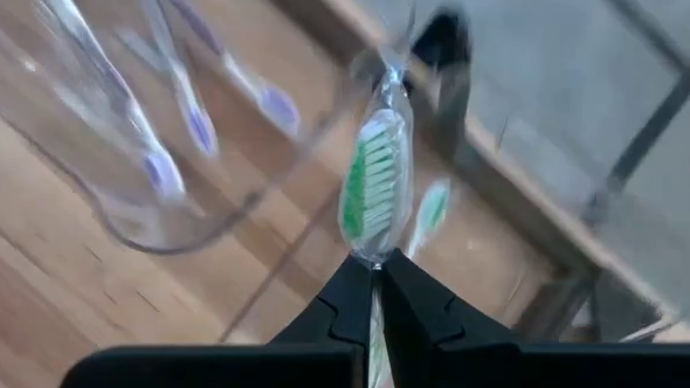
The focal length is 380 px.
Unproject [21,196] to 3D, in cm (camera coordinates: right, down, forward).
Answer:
(-19.4, 0.2, 22.3)

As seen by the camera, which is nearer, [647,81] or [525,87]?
[525,87]

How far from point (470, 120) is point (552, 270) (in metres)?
0.13

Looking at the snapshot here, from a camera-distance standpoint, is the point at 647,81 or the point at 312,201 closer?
the point at 312,201

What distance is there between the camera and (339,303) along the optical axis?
71 mm

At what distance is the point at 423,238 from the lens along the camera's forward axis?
262 mm

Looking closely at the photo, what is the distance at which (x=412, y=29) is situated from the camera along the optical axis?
0.27 meters

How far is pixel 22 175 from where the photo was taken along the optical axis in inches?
8.84

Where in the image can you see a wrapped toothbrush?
[372,196]

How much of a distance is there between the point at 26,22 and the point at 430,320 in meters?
0.30

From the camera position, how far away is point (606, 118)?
4.519ft

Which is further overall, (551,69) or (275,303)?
(551,69)

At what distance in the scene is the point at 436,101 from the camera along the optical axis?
253mm

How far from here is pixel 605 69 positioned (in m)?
1.40

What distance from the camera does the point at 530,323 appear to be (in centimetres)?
26.4

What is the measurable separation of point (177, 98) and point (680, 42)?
6.396 feet

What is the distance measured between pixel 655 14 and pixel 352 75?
1.80m

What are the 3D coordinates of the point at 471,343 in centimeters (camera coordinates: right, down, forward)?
(1.9, 2.3, 5.7)
